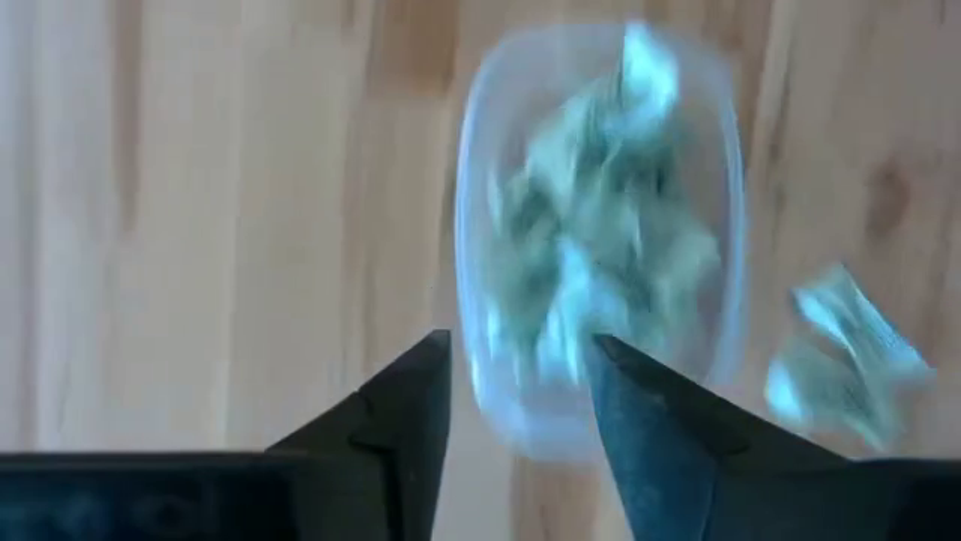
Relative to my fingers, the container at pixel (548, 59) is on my right.
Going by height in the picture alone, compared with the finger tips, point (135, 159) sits higher.
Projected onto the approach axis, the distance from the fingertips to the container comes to 12.6 cm.
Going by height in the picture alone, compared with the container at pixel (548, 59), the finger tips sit lower.
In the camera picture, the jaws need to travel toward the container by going up.
